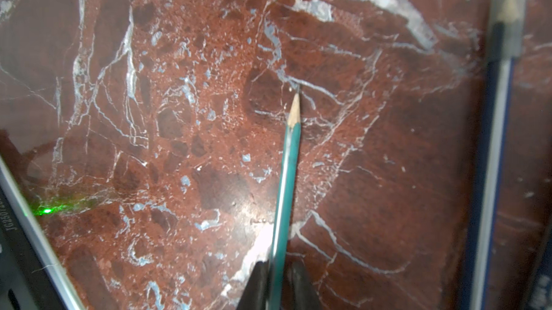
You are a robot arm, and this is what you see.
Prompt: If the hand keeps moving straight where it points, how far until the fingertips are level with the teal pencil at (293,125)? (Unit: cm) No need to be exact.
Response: 3

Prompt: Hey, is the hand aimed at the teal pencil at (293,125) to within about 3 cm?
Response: No

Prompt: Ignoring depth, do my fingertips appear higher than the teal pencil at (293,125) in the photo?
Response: No

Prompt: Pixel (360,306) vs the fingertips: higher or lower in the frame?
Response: Lower

